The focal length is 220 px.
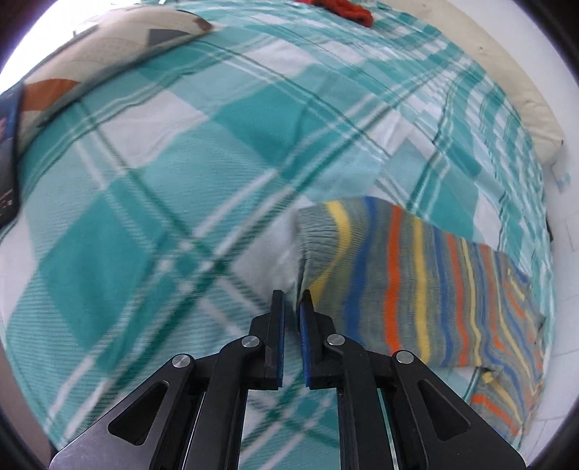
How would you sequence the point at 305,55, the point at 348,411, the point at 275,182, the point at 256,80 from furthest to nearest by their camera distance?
the point at 305,55, the point at 256,80, the point at 275,182, the point at 348,411

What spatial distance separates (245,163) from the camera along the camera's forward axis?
13.4 centimetres

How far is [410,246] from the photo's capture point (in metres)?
0.137

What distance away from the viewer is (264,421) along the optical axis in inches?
3.41

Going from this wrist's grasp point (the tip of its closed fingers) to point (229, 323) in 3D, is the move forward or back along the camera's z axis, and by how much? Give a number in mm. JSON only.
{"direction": "back", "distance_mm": 29}

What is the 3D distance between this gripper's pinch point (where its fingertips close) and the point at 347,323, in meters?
0.041

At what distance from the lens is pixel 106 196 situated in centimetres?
10.2

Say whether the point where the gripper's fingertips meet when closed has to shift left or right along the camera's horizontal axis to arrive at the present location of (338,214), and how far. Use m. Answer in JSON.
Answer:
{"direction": "right", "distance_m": 0.030}

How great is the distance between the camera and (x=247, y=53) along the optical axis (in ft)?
0.596

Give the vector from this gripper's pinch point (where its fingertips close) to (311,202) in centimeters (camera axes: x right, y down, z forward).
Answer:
(1.6, -5.7, 0.5)

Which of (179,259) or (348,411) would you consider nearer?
(348,411)

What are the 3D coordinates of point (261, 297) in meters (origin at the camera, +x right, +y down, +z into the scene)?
(-0.013, 0.030, 0.110)

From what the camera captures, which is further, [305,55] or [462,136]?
[462,136]

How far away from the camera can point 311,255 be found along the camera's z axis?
107mm

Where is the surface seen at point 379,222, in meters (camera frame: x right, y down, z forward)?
(0.059, -0.010, 0.133)

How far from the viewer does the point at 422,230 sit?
147mm

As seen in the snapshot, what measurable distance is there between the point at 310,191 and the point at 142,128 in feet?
0.443

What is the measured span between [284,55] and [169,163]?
0.193 metres

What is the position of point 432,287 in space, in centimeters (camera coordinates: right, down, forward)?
(10.5, 3.6, 13.1)

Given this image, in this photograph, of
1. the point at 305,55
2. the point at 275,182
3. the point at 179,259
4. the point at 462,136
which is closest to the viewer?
the point at 179,259

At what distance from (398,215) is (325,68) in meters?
0.192

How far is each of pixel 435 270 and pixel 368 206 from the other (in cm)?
7.3

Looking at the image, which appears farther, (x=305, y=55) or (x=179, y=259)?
(x=305, y=55)

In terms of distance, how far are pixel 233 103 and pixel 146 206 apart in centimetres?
10.6

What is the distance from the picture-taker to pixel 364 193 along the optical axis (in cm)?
14.9

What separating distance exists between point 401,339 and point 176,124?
0.691 feet

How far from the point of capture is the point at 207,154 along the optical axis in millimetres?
130
